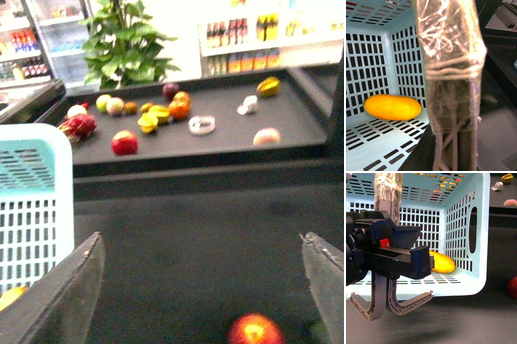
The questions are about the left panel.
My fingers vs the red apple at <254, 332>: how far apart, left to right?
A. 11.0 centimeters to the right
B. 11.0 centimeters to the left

A.

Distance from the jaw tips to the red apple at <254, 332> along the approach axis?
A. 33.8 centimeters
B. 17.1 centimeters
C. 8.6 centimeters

B.

